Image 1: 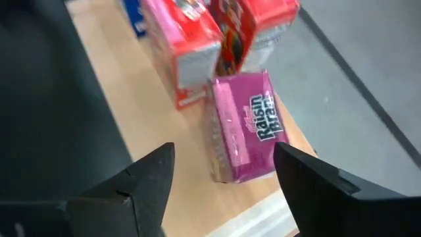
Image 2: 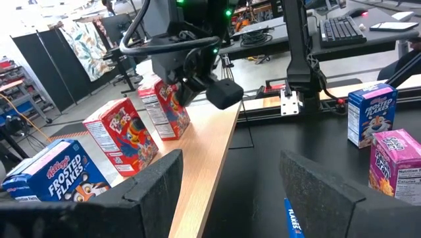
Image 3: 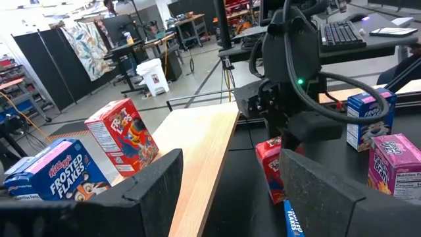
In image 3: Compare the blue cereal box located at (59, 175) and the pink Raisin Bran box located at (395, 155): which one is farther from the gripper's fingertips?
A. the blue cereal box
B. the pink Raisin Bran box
B

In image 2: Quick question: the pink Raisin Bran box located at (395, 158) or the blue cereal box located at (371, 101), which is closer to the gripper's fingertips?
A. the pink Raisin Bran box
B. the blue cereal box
A

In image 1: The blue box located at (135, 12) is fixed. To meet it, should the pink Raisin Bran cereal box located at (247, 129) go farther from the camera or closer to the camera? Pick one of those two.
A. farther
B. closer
A

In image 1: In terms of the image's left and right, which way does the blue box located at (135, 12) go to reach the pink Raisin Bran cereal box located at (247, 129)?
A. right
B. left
A

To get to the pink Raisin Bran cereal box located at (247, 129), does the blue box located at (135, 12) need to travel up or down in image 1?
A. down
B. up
A

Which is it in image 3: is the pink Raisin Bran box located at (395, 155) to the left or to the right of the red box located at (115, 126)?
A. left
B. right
B

